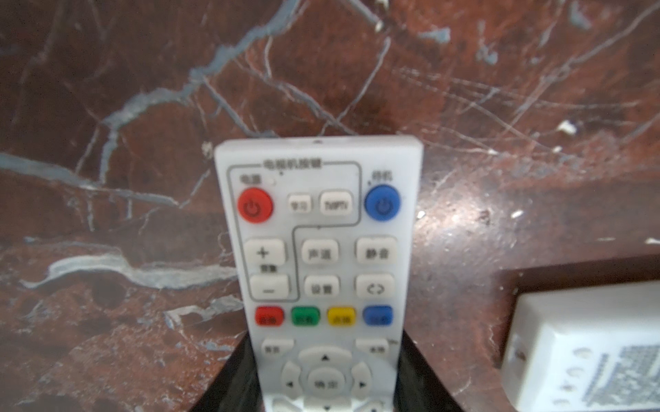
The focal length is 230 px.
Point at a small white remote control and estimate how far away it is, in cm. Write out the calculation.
Position in the image: (317, 232)
Edges: (237, 273), (409, 273)
Apparent span = 409 - 237 = 172 px
True span ~ 4.7 cm
Depth = focal length * true span / apparent span = 230 * 4.7 / 172 = 6.3 cm
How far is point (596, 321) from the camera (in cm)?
7.2
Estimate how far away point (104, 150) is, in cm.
6.9
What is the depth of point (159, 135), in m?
0.067
